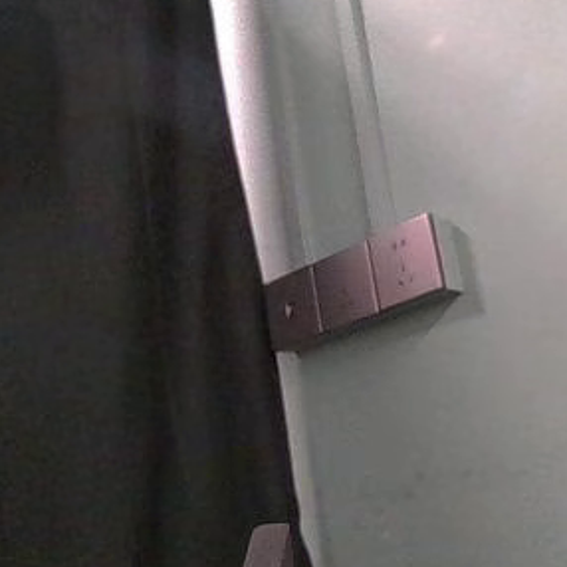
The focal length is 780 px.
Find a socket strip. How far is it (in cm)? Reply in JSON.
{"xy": [399, 270], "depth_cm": 83.2}
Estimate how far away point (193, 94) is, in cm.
104.9
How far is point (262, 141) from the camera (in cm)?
105.6
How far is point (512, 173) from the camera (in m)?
0.810
